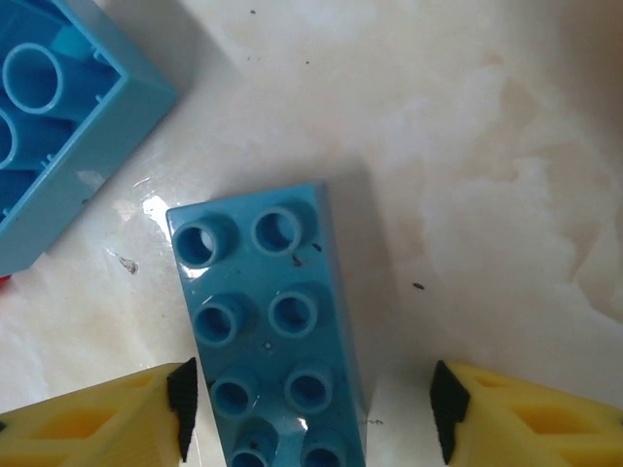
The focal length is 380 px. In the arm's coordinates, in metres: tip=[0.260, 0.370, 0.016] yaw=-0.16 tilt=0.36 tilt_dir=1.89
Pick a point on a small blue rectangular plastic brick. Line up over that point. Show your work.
Small blue rectangular plastic brick: at (256, 257)
Where the gripper would land: (314, 382)
Gap right in the picture: about -0.010 m
Gap up in the picture: about 0.033 m
Picture right, in the arm's axes = (cos(yaw), sin(yaw)) = (cos(-0.16), sin(-0.16)) = (0.987, -0.159)
Picture up, in the arm's axes = (-sin(yaw), cos(yaw)) = (0.159, 0.987)
Move = gap right * picture right + gap up * picture up = -0.010 * (0.987, -0.159) + 0.033 * (0.159, 0.987) = (-0.005, 0.034) m
Goal = tip + move = (0.260, 0.370) + (-0.005, 0.034) = (0.255, 0.404) m
Distance to move = sqrt((-0.005)^2 + 0.034^2) = 0.034 m
Already lined up (within 0.02 m)? 0.034 >= 0.02, so no
